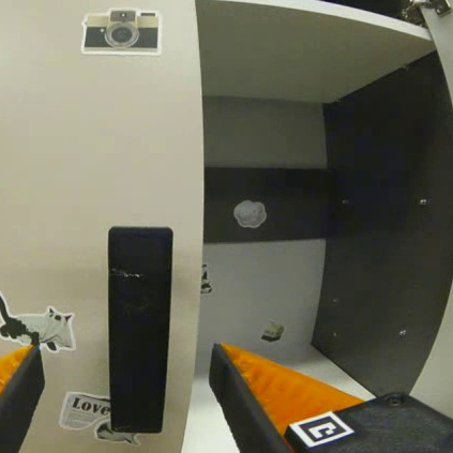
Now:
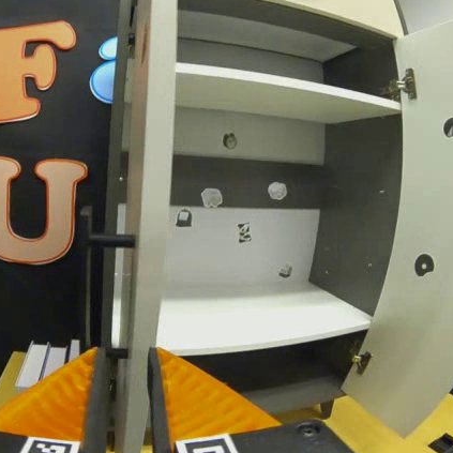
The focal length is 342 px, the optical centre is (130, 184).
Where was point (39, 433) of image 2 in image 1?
on the gripper
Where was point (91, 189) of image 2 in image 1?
out of view
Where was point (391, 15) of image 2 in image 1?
out of view
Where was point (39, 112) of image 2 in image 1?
out of view
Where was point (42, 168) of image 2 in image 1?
out of view
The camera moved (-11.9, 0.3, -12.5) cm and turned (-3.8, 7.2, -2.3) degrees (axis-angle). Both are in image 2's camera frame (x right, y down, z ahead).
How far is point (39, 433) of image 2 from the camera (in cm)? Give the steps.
In image 1: it moves with the camera, so can't triangulate
Depth ≈ 6.9 cm
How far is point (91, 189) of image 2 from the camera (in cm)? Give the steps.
In image 1: out of view, so can't triangulate
Depth ≈ 41.8 cm
